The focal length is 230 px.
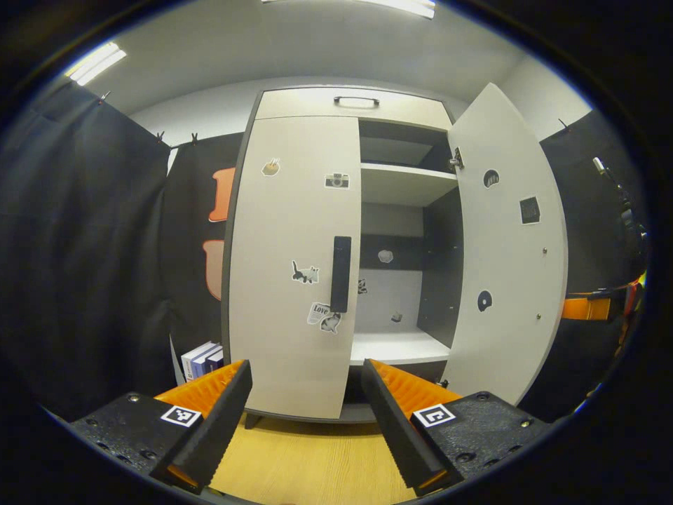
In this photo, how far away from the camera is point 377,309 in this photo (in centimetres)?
71.8

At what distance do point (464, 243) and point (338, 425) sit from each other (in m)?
0.61

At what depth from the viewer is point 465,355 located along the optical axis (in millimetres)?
363

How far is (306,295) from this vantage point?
41.4 cm

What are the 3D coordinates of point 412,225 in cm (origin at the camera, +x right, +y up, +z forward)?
(26.2, 10.4, 73.2)

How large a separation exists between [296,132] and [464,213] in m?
0.43

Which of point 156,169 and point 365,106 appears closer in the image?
point 365,106

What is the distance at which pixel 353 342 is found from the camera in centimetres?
54.0

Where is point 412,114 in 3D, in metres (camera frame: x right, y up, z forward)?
(0.214, 0.408, 0.462)

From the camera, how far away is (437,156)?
1.794ft

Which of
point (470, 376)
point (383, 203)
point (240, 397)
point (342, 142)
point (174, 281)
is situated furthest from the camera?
point (174, 281)

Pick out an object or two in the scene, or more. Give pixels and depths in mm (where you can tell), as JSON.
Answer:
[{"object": "shoe cabinet", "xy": [352, 105], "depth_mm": 461}, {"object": "wooden floor", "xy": [310, 456]}, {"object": "shelves", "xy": [398, 345], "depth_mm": 510}, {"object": "black upright handle", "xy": [341, 273], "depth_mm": 387}]

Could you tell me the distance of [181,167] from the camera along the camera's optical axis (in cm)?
97.9

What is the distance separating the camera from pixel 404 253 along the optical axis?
0.73 m

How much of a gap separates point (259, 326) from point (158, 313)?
2.833 ft

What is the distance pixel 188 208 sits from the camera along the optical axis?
955mm

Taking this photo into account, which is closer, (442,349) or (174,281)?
(442,349)

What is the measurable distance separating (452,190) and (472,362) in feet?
1.51
